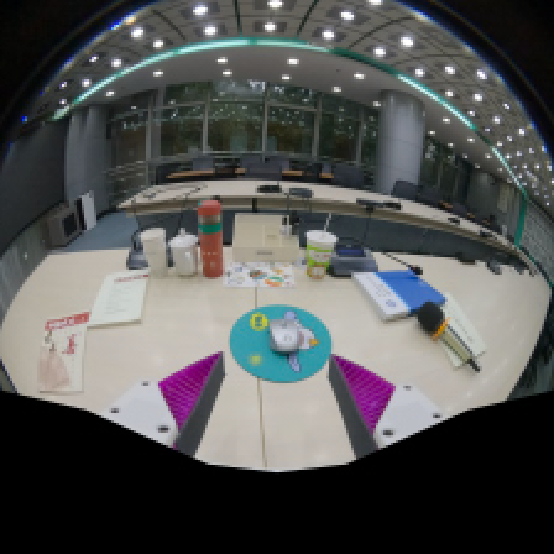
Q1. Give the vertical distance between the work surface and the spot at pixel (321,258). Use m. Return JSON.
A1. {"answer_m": 0.082}

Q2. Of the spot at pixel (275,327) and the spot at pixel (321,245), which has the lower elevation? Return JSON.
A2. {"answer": "spot at pixel (275,327)"}

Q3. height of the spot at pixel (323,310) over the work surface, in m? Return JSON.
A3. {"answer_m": 0.000}

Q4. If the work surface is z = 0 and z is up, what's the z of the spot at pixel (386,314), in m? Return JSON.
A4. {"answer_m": 0.024}

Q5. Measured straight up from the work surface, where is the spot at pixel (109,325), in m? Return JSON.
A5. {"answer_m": 0.000}

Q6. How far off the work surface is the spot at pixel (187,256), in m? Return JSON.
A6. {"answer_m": 0.081}

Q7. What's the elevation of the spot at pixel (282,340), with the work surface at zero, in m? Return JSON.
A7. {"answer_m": 0.035}

